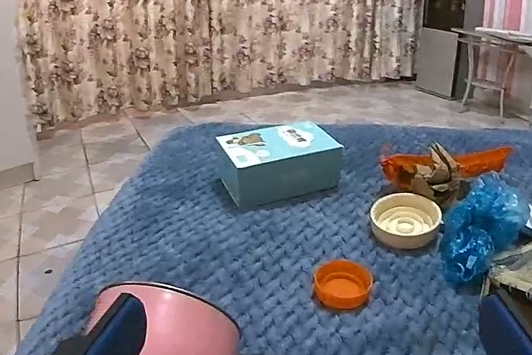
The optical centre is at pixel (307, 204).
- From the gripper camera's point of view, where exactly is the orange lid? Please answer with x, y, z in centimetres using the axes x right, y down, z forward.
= (2.4, 7.3, 28.6)
